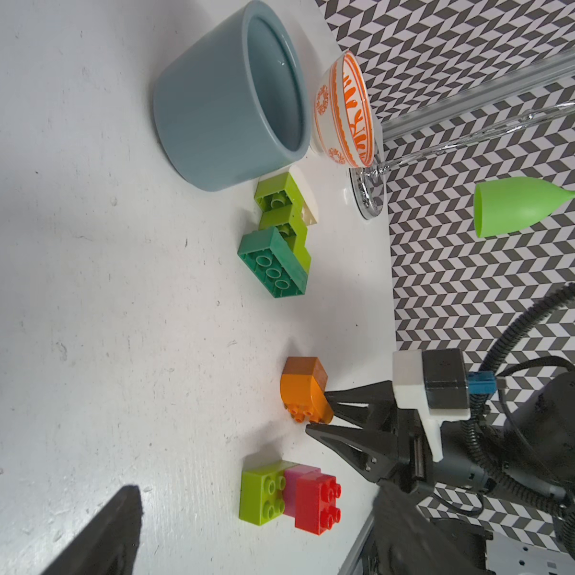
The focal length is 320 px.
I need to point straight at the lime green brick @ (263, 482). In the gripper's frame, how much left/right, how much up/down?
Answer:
right: 0.016 m, then down: 0.131 m
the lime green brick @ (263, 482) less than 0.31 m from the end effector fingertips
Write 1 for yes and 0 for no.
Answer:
1
